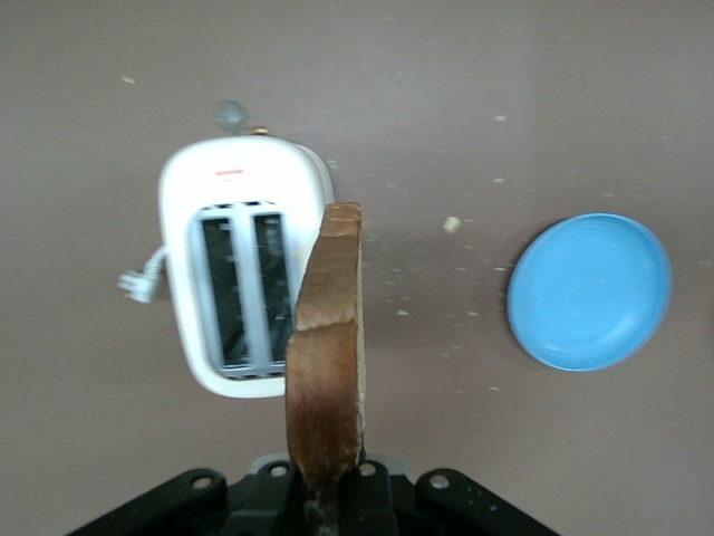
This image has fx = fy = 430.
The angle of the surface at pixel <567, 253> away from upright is 86°.
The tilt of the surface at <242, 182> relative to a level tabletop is 5°.
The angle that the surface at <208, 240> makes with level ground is 26°.
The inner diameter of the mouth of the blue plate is 18.9 centimetres.
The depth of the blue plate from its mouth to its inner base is 1.8 centimetres.
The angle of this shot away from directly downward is 13°.
